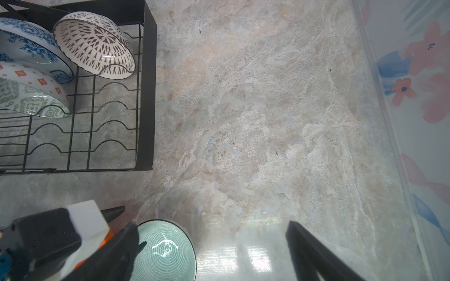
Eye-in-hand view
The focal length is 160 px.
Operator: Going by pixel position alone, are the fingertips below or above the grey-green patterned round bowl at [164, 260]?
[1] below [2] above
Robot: 2
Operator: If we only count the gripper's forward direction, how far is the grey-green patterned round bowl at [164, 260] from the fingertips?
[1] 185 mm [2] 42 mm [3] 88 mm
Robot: 3
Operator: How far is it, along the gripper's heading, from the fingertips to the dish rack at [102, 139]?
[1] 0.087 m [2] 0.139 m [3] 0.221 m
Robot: 3
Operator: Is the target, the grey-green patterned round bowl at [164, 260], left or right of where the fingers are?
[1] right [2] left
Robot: 2
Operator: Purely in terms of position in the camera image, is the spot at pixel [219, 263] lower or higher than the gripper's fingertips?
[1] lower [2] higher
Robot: 1
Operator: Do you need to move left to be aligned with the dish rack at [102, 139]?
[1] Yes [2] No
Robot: 1
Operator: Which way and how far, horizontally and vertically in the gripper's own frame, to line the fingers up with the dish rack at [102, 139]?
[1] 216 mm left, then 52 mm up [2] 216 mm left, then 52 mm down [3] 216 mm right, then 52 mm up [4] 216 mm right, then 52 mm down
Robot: 2
